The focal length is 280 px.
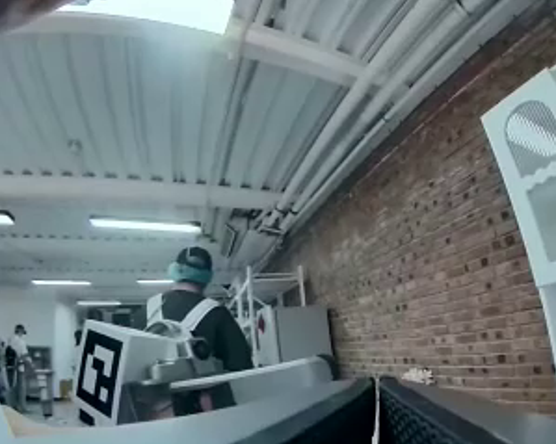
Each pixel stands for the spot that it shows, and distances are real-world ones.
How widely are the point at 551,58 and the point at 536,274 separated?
3.228 feet

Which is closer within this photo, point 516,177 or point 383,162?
point 516,177

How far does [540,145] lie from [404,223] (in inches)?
42.81

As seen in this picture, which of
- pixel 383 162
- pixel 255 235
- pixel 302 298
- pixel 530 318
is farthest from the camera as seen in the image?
pixel 255 235

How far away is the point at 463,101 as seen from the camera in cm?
121.0

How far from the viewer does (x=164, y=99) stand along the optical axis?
6.813ft

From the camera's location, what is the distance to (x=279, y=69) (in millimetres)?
1850

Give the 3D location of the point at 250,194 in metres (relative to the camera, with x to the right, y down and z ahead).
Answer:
(-0.320, -0.314, 3.315)

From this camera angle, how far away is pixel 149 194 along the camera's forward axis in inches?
119.85

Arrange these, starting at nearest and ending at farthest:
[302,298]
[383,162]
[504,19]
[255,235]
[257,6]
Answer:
[504,19] → [257,6] → [383,162] → [302,298] → [255,235]

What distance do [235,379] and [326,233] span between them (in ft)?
8.613

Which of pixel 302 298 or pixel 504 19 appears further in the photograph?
pixel 302 298

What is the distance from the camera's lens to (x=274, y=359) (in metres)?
2.315

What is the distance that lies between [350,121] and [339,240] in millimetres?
1069

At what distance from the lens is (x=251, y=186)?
10.833 ft

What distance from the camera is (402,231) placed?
1.649m

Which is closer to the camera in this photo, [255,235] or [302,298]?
[302,298]

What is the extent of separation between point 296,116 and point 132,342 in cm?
227.5

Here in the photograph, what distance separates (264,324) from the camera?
8.272 feet

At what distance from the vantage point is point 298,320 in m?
2.425

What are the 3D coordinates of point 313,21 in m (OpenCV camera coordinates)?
(0.131, -1.184, 1.489)

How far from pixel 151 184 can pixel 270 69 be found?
184.8 cm

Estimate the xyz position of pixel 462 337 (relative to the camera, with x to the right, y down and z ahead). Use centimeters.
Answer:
(89.1, 59.9, 113.4)
